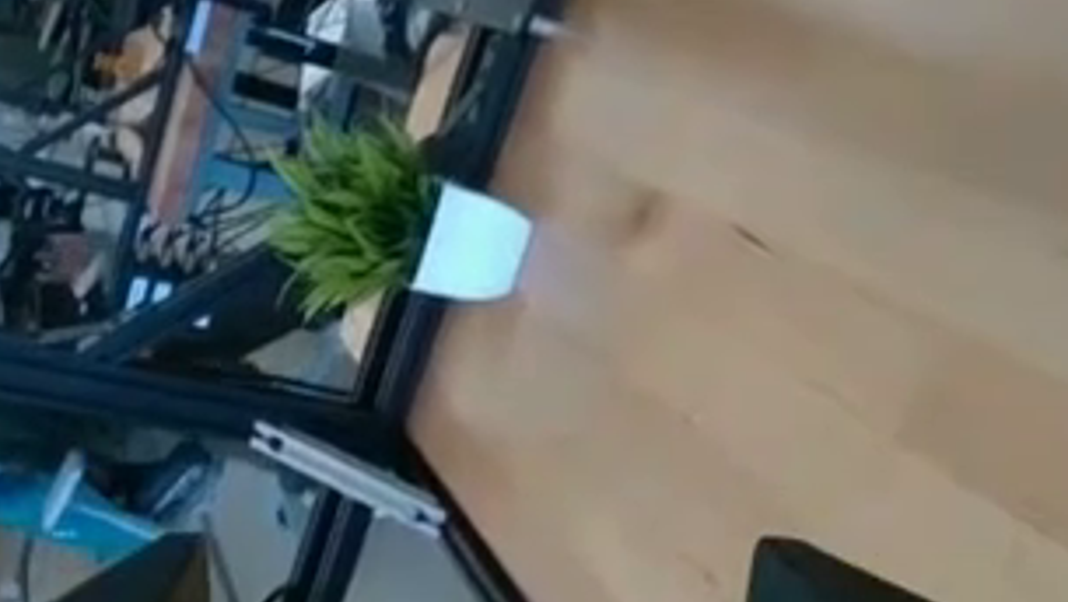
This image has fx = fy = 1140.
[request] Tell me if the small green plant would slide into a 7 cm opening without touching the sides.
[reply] no
